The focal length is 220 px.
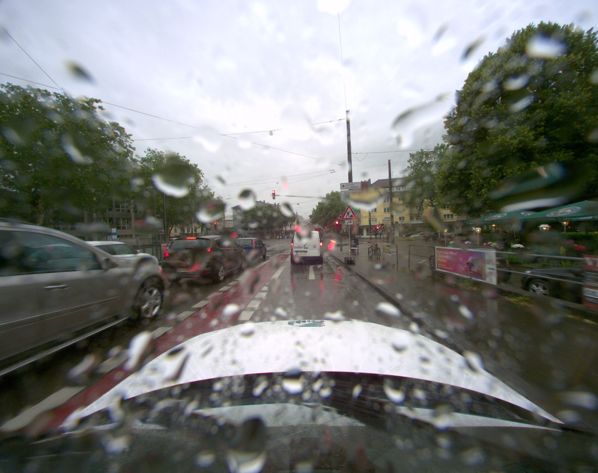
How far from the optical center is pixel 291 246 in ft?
38.0

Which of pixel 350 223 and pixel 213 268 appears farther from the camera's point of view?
pixel 350 223

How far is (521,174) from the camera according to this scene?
1631 cm

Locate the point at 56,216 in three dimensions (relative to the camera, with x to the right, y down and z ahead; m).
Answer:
(-37.10, -2.74, 33.65)

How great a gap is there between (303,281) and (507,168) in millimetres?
18287

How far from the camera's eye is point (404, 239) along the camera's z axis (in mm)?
40647

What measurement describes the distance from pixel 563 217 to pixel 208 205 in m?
54.5

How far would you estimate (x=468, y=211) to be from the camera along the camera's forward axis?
22032mm

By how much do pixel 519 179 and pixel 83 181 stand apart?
42.3 m

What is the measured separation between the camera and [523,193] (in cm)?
2084

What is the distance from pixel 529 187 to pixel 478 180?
543cm

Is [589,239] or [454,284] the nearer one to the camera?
[454,284]

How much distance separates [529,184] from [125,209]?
6982 cm

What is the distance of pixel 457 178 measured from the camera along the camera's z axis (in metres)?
20.9

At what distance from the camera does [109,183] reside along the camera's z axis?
2650 cm

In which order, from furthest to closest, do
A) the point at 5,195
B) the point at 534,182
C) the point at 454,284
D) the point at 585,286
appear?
the point at 5,195, the point at 534,182, the point at 454,284, the point at 585,286

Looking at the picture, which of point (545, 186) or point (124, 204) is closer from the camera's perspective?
point (545, 186)

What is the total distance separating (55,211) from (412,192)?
64.8m

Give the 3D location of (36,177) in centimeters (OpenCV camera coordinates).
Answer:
(-2933, -624, 2462)

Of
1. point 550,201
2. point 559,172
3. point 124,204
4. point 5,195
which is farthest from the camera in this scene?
point 124,204

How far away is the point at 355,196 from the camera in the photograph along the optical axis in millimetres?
18924

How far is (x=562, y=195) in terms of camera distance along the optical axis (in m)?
22.0

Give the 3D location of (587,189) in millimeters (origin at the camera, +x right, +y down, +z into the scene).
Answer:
(21554, -3369, 16947)
